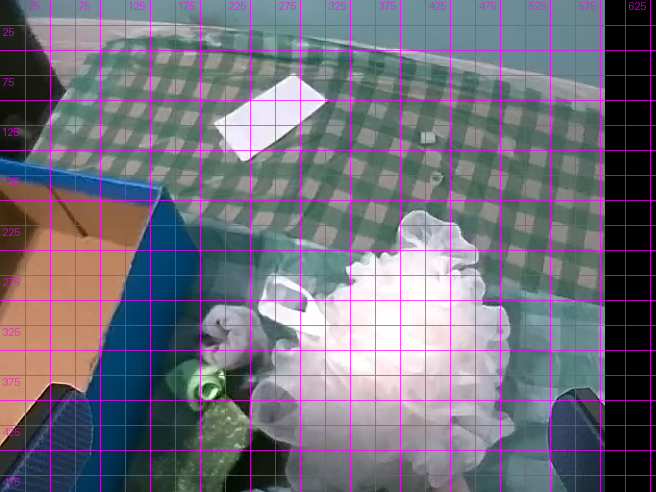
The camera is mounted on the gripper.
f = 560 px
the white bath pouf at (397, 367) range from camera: 31.5 cm
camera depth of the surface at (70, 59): 130.5 cm
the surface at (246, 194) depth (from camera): 93.2 cm
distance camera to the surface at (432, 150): 93.3 cm
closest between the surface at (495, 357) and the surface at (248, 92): the surface at (495, 357)
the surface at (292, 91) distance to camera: 102.2 cm
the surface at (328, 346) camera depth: 33.9 cm
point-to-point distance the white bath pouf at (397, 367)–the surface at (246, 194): 65.3 cm
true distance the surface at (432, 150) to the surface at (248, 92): 37.1 cm
